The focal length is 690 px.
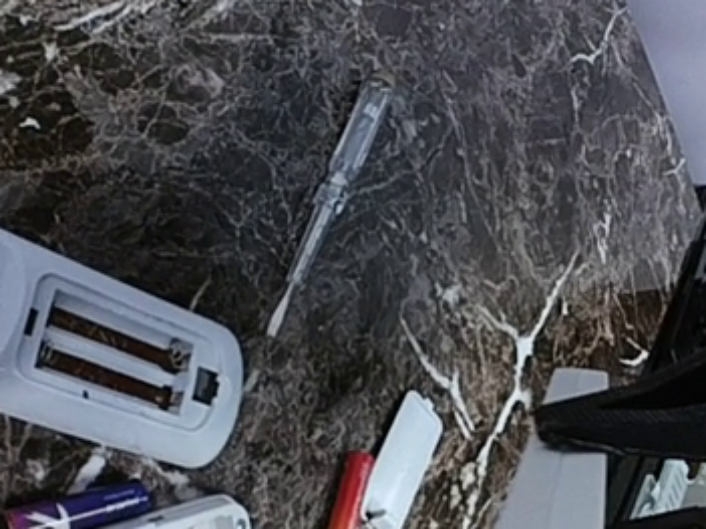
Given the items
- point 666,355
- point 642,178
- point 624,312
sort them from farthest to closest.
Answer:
1. point 642,178
2. point 666,355
3. point 624,312

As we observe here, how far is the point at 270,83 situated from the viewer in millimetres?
263

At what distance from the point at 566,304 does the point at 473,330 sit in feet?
0.335

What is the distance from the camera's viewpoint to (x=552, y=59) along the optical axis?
17.77 inches

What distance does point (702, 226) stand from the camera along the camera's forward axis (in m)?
0.658

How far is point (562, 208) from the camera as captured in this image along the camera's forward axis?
42.1 cm

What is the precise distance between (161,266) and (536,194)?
9.93 inches

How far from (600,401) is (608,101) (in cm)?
41.6

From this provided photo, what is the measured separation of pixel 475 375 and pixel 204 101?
7.08 inches

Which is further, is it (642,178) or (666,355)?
(642,178)

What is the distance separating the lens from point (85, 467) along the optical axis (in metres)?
0.185

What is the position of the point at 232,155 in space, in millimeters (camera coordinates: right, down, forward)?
(-44, -39, 244)

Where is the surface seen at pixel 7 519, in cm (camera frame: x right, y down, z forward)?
(-9.3, 6.5, 15.9)

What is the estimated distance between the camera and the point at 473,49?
0.377 m

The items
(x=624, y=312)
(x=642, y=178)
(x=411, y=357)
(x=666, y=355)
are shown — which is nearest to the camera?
(x=411, y=357)

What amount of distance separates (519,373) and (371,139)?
0.496 ft

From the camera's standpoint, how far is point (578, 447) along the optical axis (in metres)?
0.150

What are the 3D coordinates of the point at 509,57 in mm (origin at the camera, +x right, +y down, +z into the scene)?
(94, -129, 408)

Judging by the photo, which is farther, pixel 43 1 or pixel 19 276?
pixel 43 1

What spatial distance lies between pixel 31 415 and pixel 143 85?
11.4 cm

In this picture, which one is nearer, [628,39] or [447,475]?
[447,475]

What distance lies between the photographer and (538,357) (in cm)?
36.8

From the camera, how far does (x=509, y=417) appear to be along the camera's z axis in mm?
340
